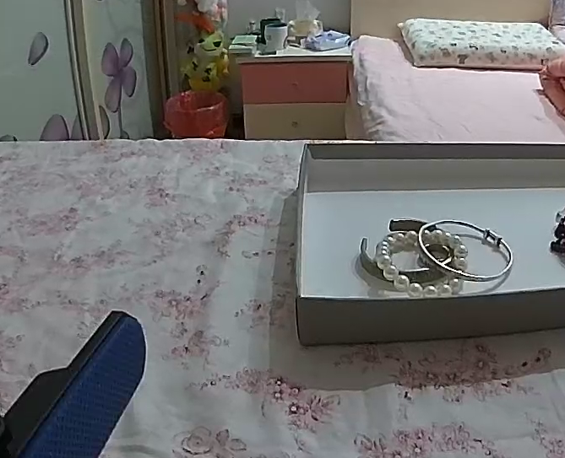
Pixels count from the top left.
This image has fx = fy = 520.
is pixel (286, 403) more distant from the lens than pixel (97, 250)
Write 1 for yes and 0 for no.
=> 0
Checking: how far is pixel (429, 349) from my camera right now?
=> Maybe 28.2 cm.
Estimate depth: pixel (24, 29).
=> About 121.4 cm.
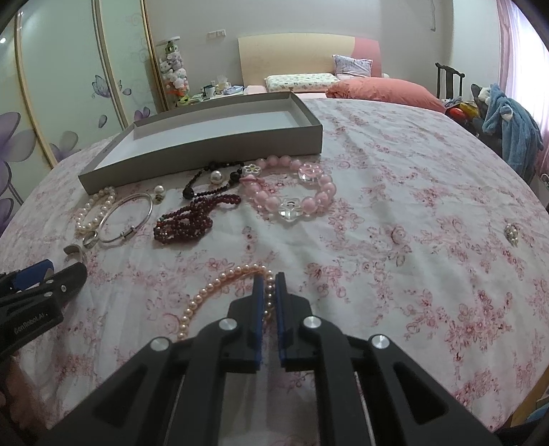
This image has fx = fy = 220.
is pixel (432, 219) more distant from the lens than pixel (170, 307)
Write 1 for yes and 0 for no.
=> 1
Checking: how far is pixel (382, 197) from my camera right now?
=> Maybe 17.9 cm.
Estimate depth: pixel (285, 364).
=> About 6.5 cm.
